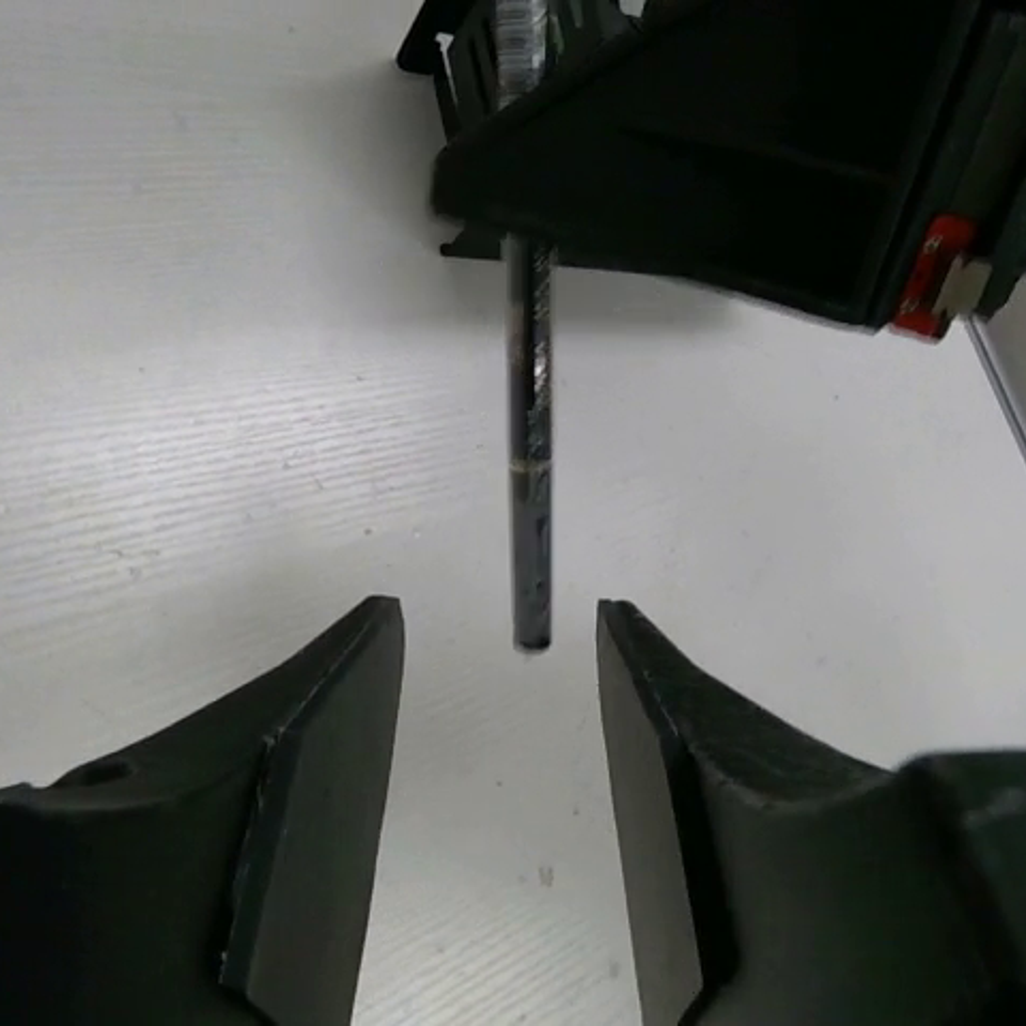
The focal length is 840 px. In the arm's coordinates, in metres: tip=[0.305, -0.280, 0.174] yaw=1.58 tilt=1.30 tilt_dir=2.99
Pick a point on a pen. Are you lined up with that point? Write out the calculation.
Pen: pixel (531, 482)
Where the gripper would land if lowered straight down: (274, 727)
Error right in the picture ≈ 0.015 m
Error up in the picture ≈ 0.035 m
Picture right, in the arm's axes = (cos(yaw), sin(yaw)) = (cos(1.58), sin(1.58)) = (-0.009, 1.000)
Picture up, in the arm's axes = (-sin(yaw), cos(yaw)) = (-1.000, -0.009)
Move = error right × picture right + error up × picture up = 0.015 × (-0.009, 1.000) + 0.035 × (-1.000, -0.009) = (-0.035, 0.015) m
Target = tip + move = (0.305, -0.280) + (-0.035, 0.015) = (0.270, -0.265) m
Length of the move = √((-0.035)² + 0.015²) = 0.038 m
Lined up (within 0.02 m)? 0.038 ≥ 0.02, so no
